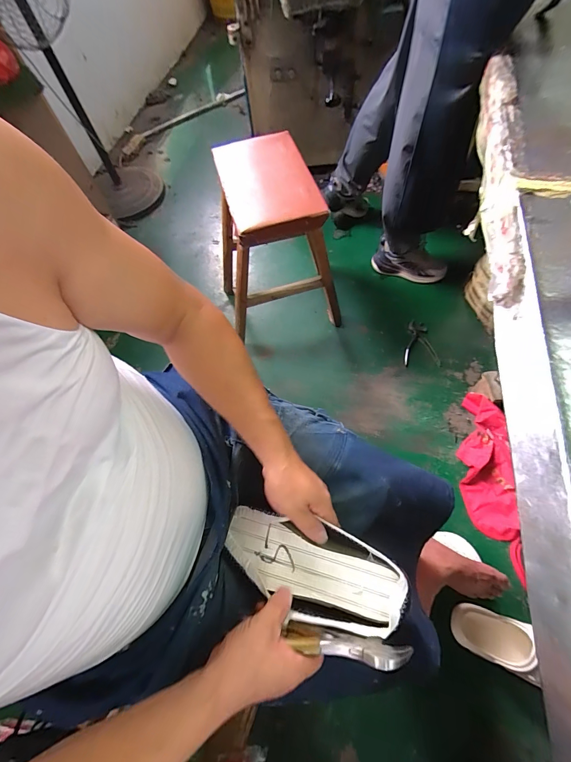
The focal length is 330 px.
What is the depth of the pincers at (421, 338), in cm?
116.5
